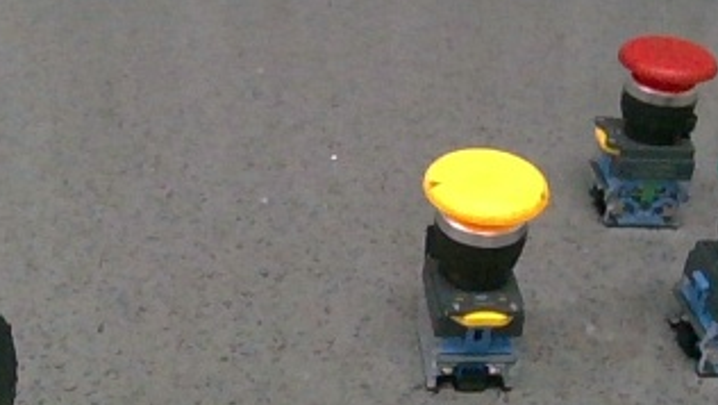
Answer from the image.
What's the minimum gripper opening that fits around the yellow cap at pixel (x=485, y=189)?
0.04 meters

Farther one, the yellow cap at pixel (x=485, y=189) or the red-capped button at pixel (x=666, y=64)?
The red-capped button

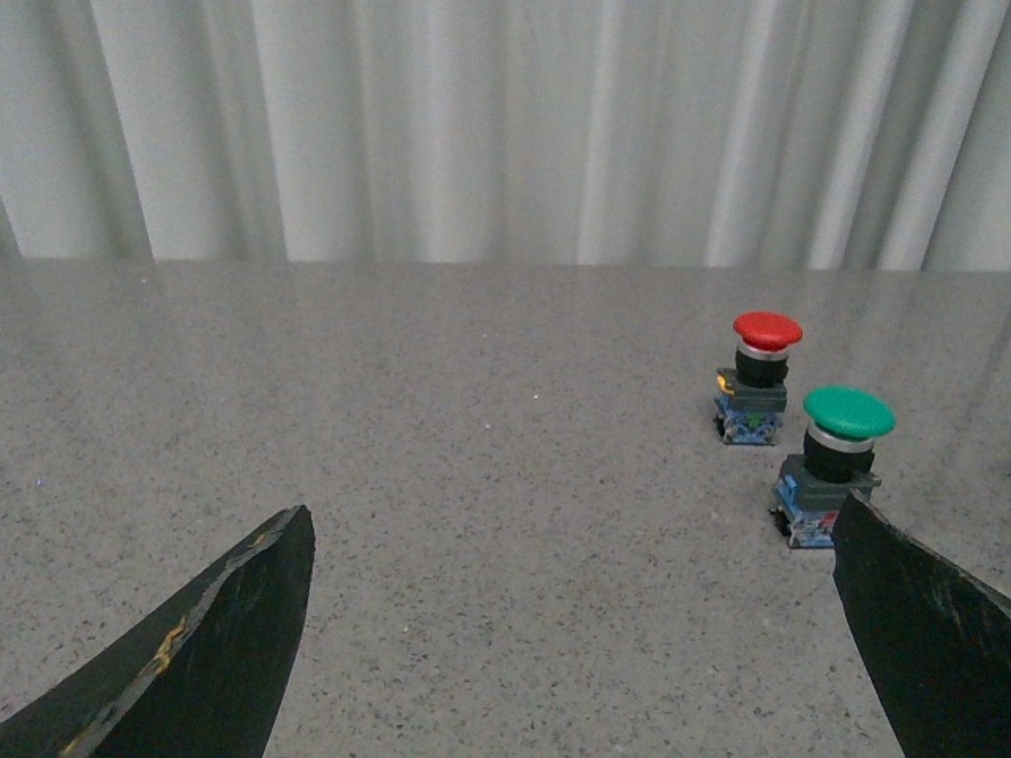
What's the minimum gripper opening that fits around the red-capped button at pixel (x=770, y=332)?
0.03 meters

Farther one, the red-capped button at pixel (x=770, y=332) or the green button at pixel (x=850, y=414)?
The red-capped button

